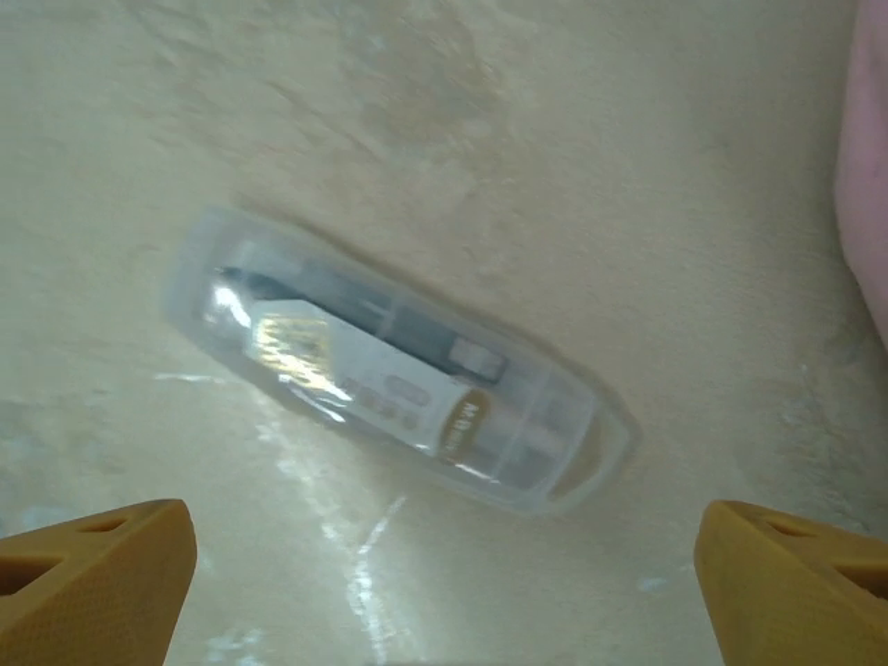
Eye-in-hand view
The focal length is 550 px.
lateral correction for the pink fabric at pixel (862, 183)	right
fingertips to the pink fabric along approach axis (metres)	0.08
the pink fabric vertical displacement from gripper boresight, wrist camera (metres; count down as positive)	-0.04
